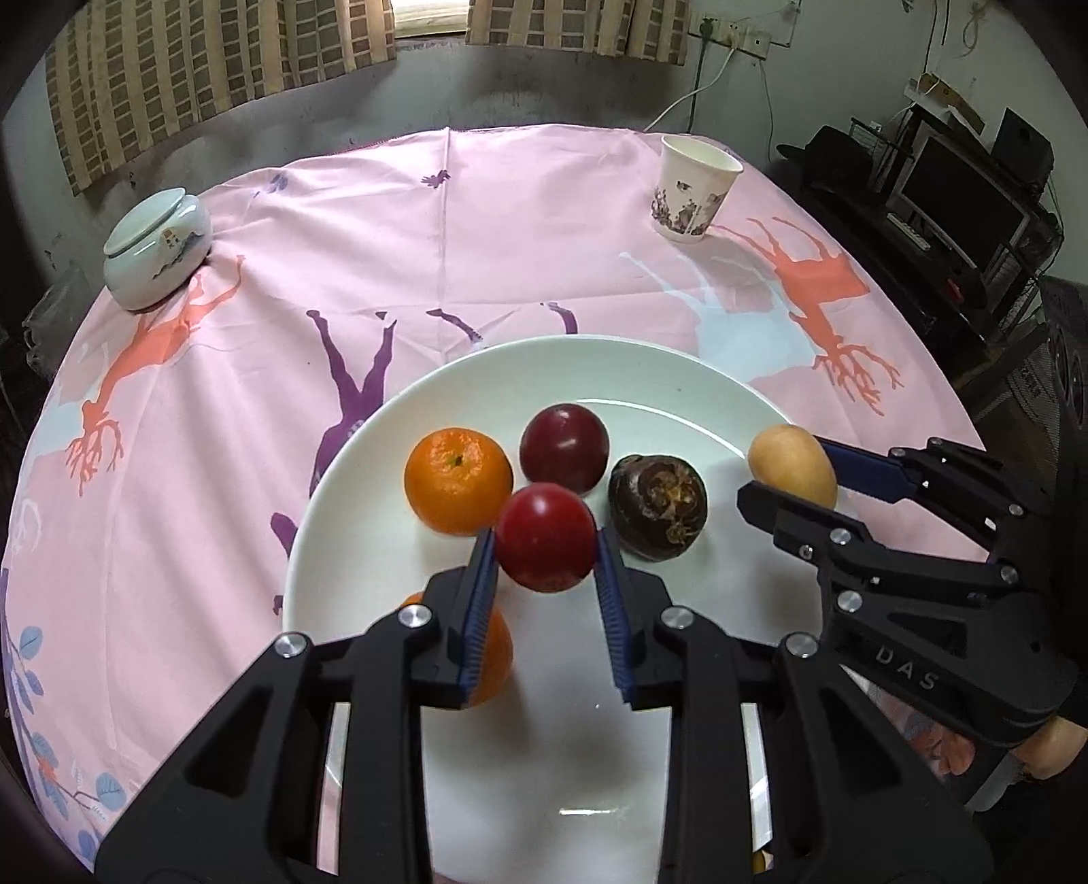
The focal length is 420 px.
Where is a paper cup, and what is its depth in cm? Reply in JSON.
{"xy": [700, 173], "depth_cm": 26.1}
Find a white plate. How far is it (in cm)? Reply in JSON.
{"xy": [545, 784], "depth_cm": 12.1}
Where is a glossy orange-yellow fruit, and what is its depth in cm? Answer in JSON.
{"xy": [459, 477], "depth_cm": 15.5}
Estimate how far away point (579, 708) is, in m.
0.140
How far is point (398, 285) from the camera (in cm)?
27.2
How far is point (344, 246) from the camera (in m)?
0.294
